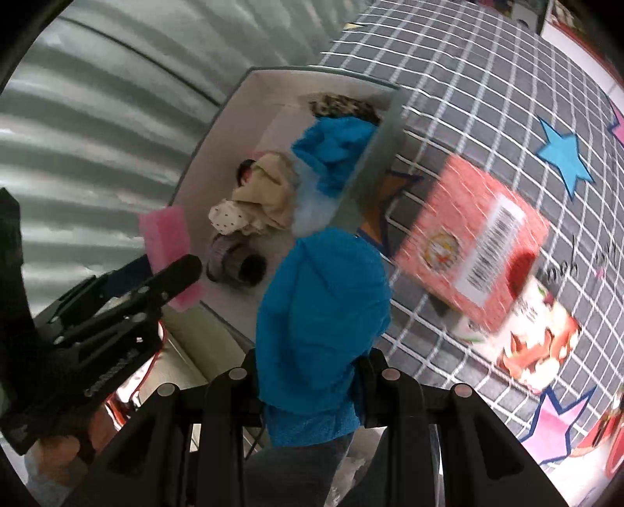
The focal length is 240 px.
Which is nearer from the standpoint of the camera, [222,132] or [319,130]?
[319,130]

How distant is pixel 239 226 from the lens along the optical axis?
26.0cm

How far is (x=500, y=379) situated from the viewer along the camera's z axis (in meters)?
0.198

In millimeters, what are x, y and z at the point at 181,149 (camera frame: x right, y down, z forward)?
(-460, -402, 665)

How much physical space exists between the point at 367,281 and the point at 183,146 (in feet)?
2.774

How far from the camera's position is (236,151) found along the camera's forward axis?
29.4 cm

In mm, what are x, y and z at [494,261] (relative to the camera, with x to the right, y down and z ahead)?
(94, -2, 100)

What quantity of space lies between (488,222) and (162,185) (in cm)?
88.3

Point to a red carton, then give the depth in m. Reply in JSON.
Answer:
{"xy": [475, 238], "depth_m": 0.104}

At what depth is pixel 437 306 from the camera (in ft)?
0.782

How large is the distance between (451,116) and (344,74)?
153mm

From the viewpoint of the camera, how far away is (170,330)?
63.0 cm

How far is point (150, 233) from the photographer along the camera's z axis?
0.133 metres

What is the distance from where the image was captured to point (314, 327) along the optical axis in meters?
0.077

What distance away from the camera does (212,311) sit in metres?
0.217

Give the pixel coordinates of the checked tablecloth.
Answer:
(468, 78)

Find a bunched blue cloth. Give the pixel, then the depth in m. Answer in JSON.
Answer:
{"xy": [323, 312], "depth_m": 0.078}

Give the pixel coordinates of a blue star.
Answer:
[565, 160]

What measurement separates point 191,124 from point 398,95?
0.754m

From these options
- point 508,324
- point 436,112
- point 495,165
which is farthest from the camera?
point 436,112

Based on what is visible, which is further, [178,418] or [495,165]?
[495,165]
